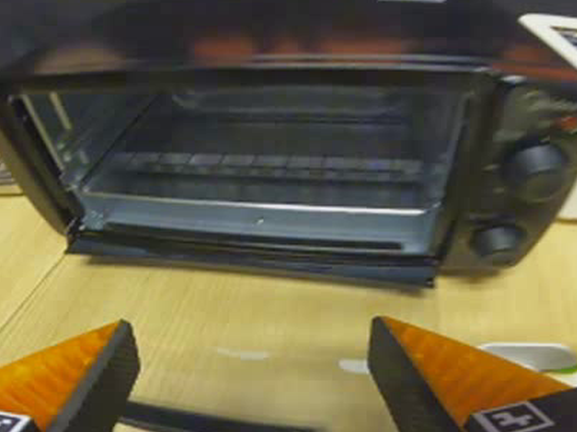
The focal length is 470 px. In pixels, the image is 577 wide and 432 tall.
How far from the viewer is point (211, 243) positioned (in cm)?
31.0

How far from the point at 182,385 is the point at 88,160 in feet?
0.646

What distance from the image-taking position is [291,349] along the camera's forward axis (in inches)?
10.79

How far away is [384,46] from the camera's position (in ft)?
0.721

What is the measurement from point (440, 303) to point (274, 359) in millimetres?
111

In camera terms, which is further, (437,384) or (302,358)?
(302,358)

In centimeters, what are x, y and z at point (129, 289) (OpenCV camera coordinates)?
(-11.2, 6.3, 31.9)

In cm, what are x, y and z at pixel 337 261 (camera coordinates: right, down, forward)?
(3.1, 3.3, 29.5)

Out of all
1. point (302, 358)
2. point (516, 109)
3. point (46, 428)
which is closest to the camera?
point (46, 428)

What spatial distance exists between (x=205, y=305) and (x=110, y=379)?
0.186 metres

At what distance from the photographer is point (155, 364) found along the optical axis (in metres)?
0.275

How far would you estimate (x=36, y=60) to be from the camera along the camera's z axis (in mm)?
261

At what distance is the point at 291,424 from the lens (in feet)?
0.783

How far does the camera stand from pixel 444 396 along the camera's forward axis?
0.322 feet

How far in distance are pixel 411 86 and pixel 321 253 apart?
0.141 m

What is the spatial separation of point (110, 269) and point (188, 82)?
7.43 inches

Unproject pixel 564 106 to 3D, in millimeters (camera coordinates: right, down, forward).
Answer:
(128, -53, 182)

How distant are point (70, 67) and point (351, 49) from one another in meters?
0.157

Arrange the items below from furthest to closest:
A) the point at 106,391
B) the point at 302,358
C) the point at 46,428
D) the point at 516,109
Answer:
the point at 302,358, the point at 516,109, the point at 106,391, the point at 46,428

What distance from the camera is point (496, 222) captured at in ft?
0.784

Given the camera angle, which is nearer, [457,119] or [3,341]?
[457,119]

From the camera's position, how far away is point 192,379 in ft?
0.869

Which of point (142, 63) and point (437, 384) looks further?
point (142, 63)
